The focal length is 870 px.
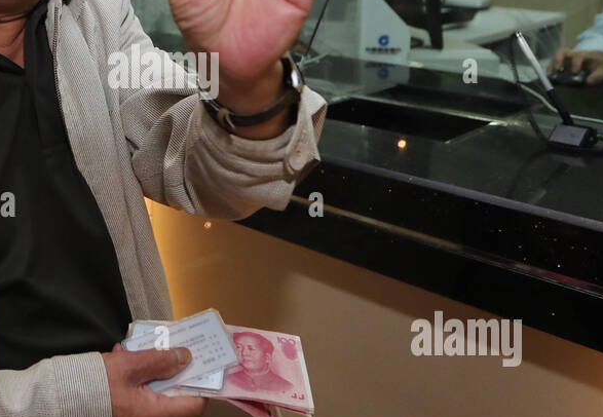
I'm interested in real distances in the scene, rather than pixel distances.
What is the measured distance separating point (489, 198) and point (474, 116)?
30.1 inches

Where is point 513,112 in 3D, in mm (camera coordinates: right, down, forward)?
(546, -257, 2380)

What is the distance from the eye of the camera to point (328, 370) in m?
2.05

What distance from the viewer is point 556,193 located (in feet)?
5.52

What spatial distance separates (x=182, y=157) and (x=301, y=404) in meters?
0.44

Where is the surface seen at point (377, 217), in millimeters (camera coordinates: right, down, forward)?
(146, 15, 1779)

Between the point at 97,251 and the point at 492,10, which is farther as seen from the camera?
the point at 492,10

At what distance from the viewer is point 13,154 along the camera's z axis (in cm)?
135

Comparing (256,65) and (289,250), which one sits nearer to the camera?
(256,65)

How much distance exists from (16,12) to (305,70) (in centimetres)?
146

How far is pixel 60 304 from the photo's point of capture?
4.45 feet

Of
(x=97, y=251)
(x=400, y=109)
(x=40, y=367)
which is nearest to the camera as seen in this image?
(x=40, y=367)

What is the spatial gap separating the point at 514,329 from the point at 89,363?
2.78 ft

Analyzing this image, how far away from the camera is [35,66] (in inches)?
55.0

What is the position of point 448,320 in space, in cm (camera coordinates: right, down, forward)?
(28, 22, 181)

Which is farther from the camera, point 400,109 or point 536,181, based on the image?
point 400,109

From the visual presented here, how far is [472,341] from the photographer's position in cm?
178

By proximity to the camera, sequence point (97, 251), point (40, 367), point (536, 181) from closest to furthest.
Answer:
1. point (40, 367)
2. point (97, 251)
3. point (536, 181)

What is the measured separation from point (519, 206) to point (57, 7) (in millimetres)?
868

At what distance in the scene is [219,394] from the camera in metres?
1.24

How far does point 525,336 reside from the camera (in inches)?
67.7

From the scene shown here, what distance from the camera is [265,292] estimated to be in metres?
2.15

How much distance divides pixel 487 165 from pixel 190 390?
0.89m
